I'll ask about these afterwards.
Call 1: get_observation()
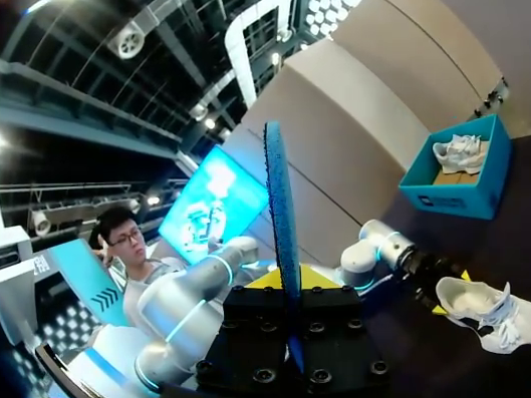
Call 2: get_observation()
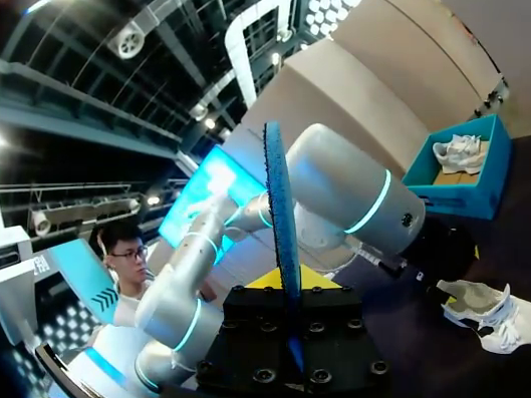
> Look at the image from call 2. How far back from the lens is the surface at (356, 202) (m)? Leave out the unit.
0.2
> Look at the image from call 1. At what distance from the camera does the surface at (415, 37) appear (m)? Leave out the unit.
1.2
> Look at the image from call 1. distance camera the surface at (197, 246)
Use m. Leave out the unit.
1.9
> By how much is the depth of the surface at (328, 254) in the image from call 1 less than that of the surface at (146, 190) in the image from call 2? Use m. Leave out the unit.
4.8
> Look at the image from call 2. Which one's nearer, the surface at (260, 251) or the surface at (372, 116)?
surface at (372, 116)
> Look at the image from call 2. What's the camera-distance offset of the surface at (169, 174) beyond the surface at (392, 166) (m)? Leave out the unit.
5.5
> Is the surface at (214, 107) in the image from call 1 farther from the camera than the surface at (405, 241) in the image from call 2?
Yes.
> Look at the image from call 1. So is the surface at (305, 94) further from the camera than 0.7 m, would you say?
Yes.
